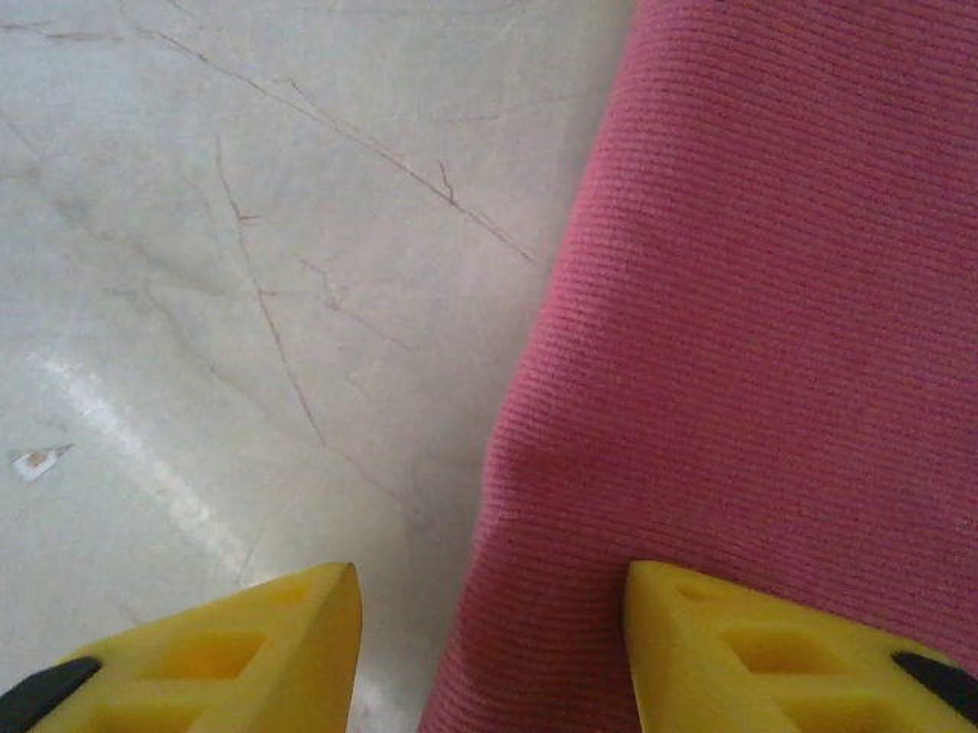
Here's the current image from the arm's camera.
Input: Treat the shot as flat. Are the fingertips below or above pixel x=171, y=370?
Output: below
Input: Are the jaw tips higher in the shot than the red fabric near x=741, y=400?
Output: no
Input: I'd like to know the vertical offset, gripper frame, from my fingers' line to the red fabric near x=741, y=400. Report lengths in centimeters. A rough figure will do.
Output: up: 2
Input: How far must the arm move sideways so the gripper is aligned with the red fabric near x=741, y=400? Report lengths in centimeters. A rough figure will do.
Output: right: 4
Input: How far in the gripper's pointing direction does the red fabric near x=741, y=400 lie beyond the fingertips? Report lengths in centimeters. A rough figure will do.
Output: 2
